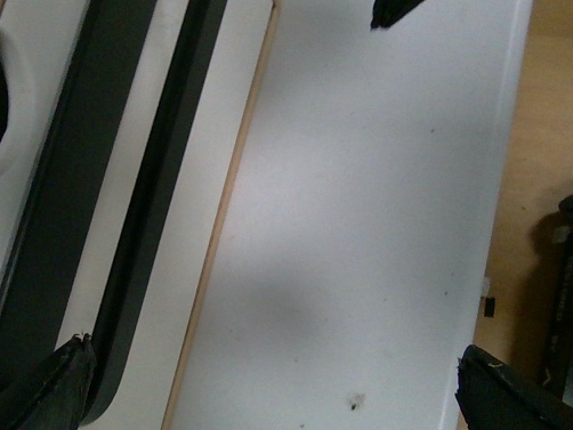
<question>Do you know how far the fingertips are from the handle (centimetres)?</question>
<answer>7.8 cm.</answer>
